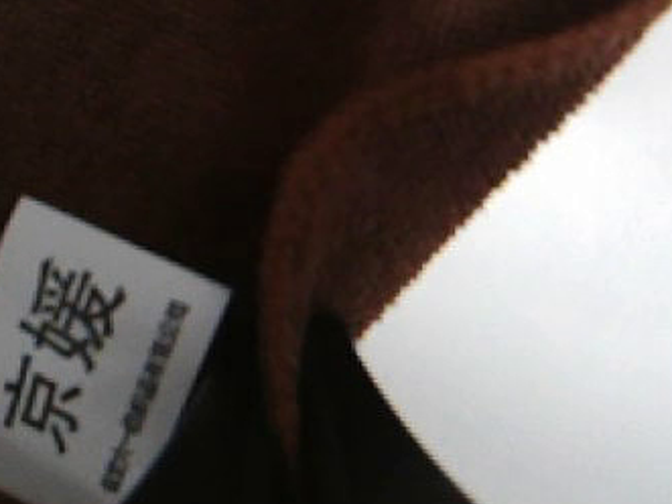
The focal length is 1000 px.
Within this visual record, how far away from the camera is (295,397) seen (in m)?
0.100

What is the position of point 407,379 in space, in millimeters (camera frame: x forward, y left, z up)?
(196, -13, -24)

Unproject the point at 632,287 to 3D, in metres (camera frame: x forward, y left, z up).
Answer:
(0.199, -0.057, -0.006)

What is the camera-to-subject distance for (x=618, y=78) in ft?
0.583

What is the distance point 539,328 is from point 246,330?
9.5 cm

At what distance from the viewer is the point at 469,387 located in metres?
0.200

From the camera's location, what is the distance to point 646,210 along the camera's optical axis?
192mm

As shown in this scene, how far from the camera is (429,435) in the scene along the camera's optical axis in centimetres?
20.3

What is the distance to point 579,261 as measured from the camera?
0.634ft

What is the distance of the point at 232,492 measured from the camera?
3.28 inches

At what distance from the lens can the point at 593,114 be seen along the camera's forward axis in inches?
7.10

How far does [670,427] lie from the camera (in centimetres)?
21.7

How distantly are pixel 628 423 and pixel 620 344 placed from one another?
19mm

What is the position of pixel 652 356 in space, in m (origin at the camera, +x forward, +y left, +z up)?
(0.208, -0.062, -0.020)

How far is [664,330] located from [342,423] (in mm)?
128
